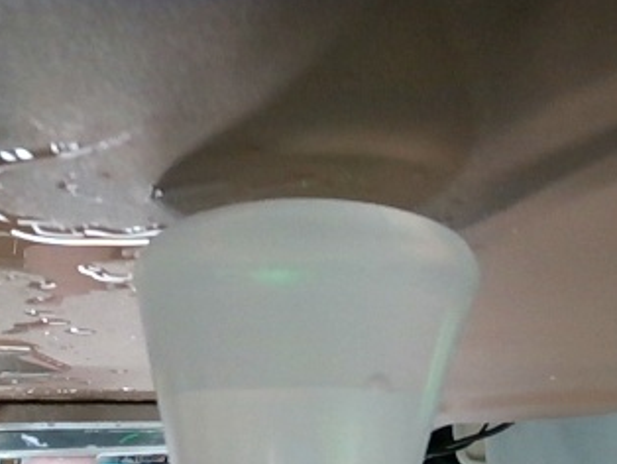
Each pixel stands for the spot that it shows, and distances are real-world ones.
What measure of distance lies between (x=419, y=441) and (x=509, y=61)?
0.215 ft

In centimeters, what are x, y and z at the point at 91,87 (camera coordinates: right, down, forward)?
(-2.9, -1.9, 10.5)

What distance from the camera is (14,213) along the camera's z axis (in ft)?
0.508

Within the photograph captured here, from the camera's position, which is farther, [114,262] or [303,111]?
[114,262]

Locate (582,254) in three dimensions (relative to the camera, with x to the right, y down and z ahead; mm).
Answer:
(72, 6, 196)

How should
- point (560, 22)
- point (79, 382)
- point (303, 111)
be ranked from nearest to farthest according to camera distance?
point (560, 22), point (303, 111), point (79, 382)

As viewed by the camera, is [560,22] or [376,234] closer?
[560,22]

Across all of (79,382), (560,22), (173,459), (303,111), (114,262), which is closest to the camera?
(560,22)

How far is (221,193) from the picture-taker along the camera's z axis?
144 millimetres

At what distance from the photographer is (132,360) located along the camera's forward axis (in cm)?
37.5

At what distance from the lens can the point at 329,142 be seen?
0.124 meters

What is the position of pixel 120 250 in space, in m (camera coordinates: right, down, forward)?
(-0.044, 0.005, 0.182)

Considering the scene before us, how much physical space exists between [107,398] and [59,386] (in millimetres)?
97

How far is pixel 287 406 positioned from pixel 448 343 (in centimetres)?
3.3

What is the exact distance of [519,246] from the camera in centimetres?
18.8

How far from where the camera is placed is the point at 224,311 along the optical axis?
124 millimetres

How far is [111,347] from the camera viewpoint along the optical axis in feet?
1.086

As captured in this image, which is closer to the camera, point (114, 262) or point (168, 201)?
point (168, 201)

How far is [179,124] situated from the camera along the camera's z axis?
0.116 meters

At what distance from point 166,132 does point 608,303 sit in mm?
200

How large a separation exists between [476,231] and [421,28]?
88 mm

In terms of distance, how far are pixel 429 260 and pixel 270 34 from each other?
0.052 metres

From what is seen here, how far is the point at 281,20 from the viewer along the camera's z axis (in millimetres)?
90
